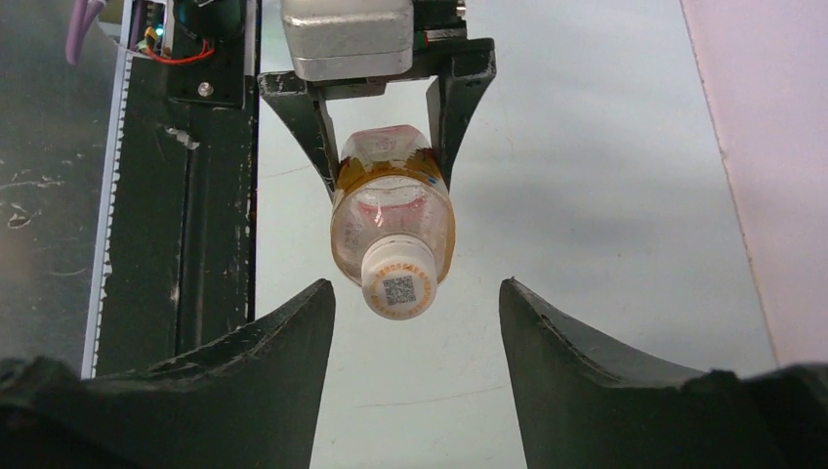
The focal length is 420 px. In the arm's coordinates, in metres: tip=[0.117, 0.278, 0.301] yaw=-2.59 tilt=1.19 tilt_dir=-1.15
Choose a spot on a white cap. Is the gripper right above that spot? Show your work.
White cap: at (397, 261)
Where the gripper would land: (404, 291)
Offset right in the picture ≈ -0.004 m
Offset up in the picture ≈ 0.011 m
Picture right, in the arm's axes = (cos(yaw), sin(yaw)) = (cos(-2.59), sin(-2.59)) = (-0.852, -0.524)
Picture up, in the arm's axes = (-sin(yaw), cos(yaw)) = (0.524, -0.852)
Move = offset right * picture right + offset up * picture up = -0.004 * (-0.852, -0.524) + 0.011 * (0.524, -0.852) = (0.009, -0.007) m
New position = tip + move = (0.117, 0.278) + (0.009, -0.007) = (0.126, 0.271) m
Length of the move = sqrt(0.009^2 + (-0.007)^2) = 0.011 m
Lined up (within 0.02 m)? 0.011 < 0.02, so yes
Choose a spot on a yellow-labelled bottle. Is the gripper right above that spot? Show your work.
Yellow-labelled bottle: at (392, 224)
Where the gripper would land: (404, 291)
Offset right in the picture ≈ -0.002 m
Offset up in the picture ≈ 0.032 m
Picture right, in the arm's axes = (cos(yaw), sin(yaw)) = (cos(-2.59), sin(-2.59)) = (-0.852, -0.524)
Picture up, in the arm's axes = (-sin(yaw), cos(yaw)) = (0.524, -0.852)
Move = offset right * picture right + offset up * picture up = -0.002 * (-0.852, -0.524) + 0.032 * (0.524, -0.852) = (0.018, -0.026) m
New position = tip + move = (0.117, 0.278) + (0.018, -0.026) = (0.135, 0.252) m
Length of the move = sqrt(0.018^2 + (-0.026)^2) = 0.032 m
Lined up (within 0.02 m)? 0.032 >= 0.02, so no
